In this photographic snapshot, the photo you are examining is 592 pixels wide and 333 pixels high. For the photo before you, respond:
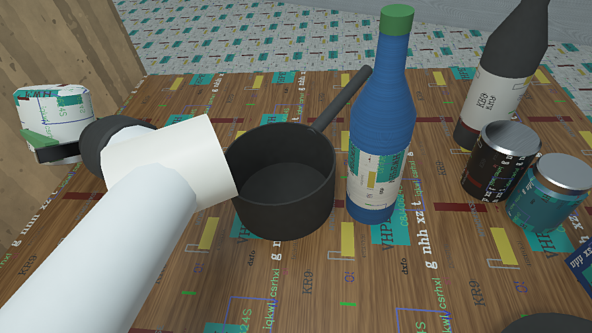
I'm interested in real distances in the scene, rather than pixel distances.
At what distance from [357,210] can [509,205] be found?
22.2 cm

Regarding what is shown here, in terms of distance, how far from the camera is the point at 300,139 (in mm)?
535

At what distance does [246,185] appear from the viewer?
1.814 feet

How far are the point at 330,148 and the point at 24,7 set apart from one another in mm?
563

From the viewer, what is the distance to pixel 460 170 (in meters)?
0.541

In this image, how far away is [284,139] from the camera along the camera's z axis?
1.780ft

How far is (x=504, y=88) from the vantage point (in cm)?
47.0

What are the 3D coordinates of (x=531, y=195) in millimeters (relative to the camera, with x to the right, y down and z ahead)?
(311, 38, 416)

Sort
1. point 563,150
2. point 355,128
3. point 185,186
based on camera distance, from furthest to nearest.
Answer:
1. point 563,150
2. point 355,128
3. point 185,186

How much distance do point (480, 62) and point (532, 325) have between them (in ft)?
1.197

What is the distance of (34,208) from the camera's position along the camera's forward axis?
1.807ft

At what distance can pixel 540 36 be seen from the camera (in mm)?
421

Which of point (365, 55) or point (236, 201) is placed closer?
point (236, 201)

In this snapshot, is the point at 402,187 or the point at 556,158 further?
the point at 402,187

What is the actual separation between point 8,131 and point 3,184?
0.278ft

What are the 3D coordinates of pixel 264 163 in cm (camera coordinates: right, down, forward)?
(-5.7, -0.5, 57.2)

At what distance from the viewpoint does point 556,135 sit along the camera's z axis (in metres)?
0.578

